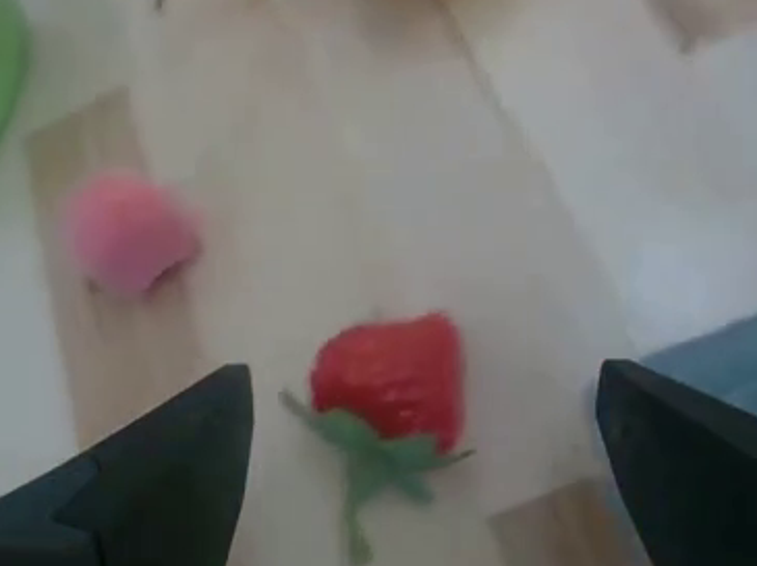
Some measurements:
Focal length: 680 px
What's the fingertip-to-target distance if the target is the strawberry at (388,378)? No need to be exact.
About 0.02 m

